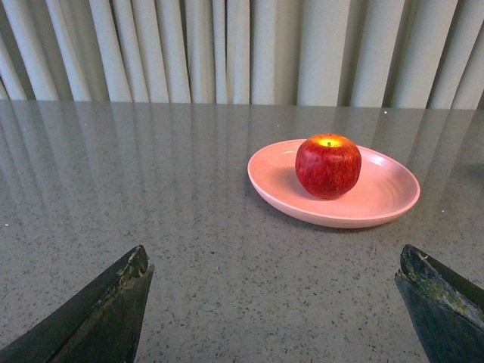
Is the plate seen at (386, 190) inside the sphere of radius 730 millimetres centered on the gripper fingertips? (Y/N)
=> Y
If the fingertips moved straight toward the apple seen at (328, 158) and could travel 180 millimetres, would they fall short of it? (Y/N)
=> Y
